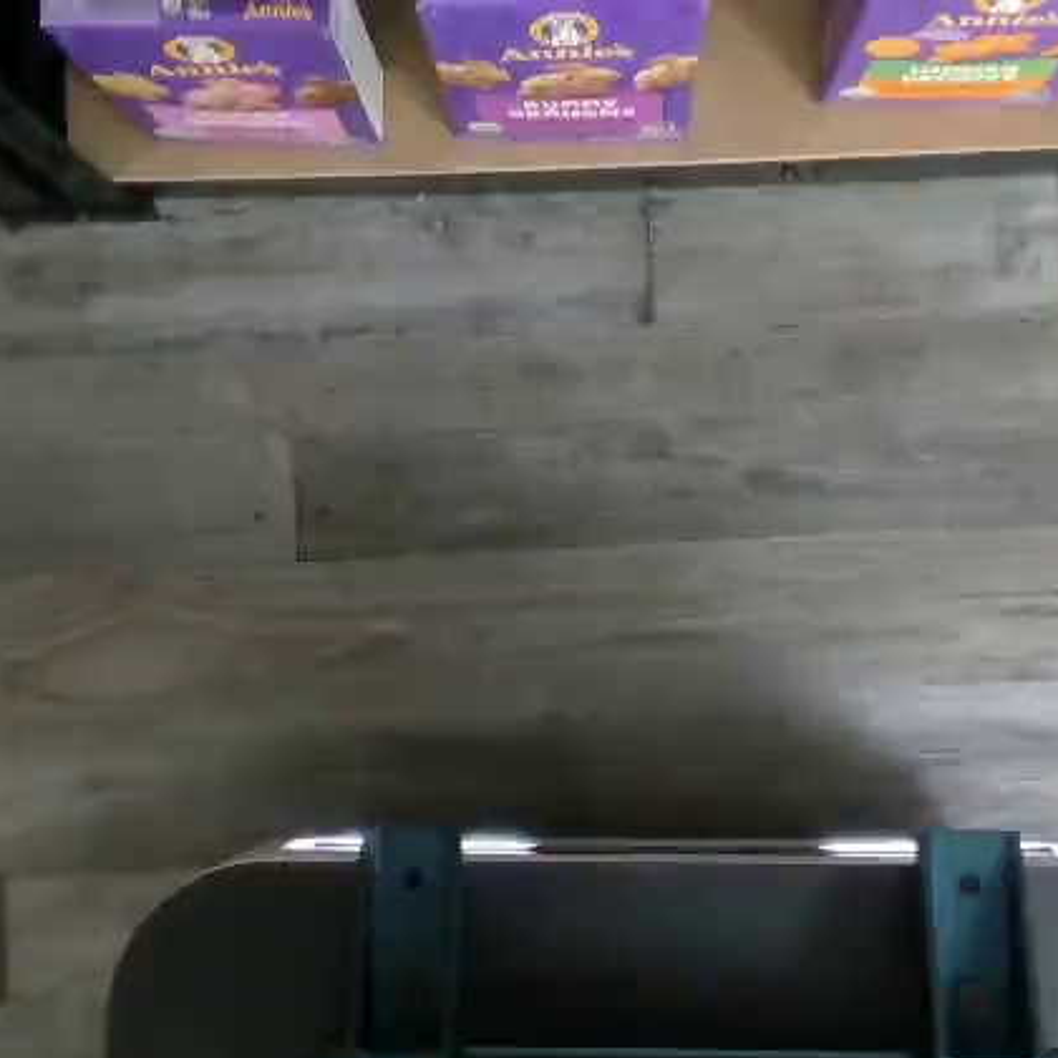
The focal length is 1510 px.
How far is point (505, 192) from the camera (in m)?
0.991
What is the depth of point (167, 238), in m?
0.999
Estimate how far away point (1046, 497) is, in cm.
98.0
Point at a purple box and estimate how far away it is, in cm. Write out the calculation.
Pixel: (200, 69)
Edges: (86, 71), (379, 71)
Apparent span = 379 - 86 = 293 px
True span ~ 15.7 cm
Distance from the camera = focal length * true span / apparent span = 1510 * 15.7 / 293 = 80.9 cm
